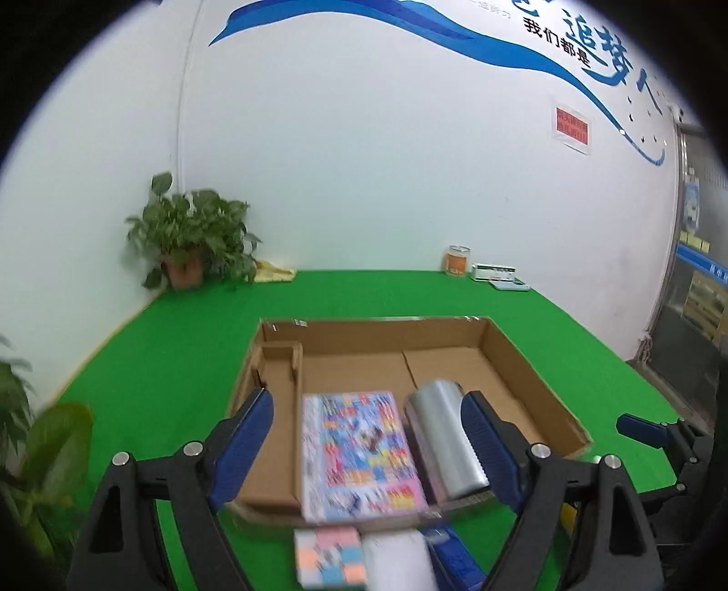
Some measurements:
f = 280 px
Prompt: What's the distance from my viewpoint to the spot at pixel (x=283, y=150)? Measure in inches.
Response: approx. 32.1 inches

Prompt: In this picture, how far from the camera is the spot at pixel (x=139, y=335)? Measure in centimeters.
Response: approx. 54.7 centimeters

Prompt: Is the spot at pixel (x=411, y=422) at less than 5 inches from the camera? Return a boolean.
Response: false

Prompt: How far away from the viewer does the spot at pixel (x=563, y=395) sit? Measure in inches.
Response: approx. 17.1 inches

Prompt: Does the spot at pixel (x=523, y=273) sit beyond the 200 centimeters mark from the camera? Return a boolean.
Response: false

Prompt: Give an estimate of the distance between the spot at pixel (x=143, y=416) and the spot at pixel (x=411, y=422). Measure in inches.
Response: approx. 17.1 inches

